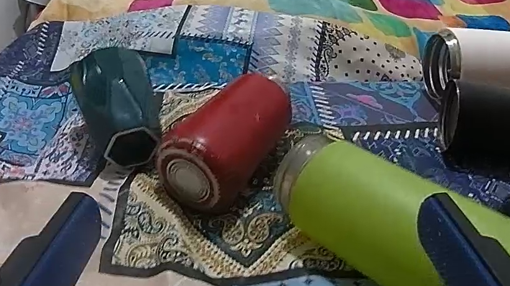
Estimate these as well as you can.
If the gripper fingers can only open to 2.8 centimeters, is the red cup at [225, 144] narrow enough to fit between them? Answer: no
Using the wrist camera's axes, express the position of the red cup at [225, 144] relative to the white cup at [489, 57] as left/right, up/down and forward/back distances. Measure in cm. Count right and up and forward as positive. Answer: (-25.0, -6.4, -10.2)
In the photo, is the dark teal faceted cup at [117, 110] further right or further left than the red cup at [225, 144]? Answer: left
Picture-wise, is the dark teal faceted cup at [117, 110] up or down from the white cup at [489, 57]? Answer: down
